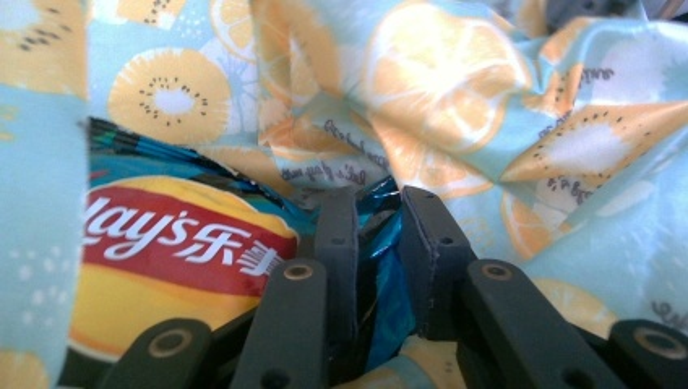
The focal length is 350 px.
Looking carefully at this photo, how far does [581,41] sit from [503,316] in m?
0.114

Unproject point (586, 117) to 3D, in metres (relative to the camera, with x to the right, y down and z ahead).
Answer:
(0.085, -0.027, 0.123)

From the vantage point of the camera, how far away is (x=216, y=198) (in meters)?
0.090

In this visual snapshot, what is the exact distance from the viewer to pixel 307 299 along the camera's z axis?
0.062m

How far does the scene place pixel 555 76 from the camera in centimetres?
12.7

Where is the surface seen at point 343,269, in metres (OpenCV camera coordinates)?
(0.000, 0.016, 0.077)

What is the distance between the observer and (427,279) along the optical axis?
0.076 metres

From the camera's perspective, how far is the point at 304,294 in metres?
0.063

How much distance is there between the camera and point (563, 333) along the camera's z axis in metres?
0.053

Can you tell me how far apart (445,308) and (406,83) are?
0.259 ft

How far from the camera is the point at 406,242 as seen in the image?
0.091 meters

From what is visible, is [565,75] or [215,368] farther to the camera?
[565,75]

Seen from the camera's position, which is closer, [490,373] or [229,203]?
[490,373]

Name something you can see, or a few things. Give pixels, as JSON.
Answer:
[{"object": "chip packet", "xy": [174, 260]}]

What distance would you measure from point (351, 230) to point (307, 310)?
2.7cm

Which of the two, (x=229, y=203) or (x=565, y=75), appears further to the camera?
(x=565, y=75)

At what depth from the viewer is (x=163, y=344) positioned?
5.4cm

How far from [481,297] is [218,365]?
0.151ft
